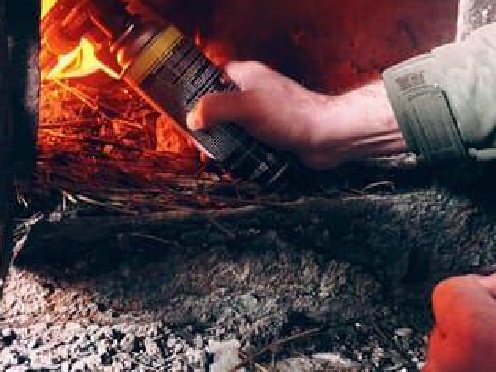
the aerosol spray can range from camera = 774 mm
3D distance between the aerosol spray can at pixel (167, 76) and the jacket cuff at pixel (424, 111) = 202 mm
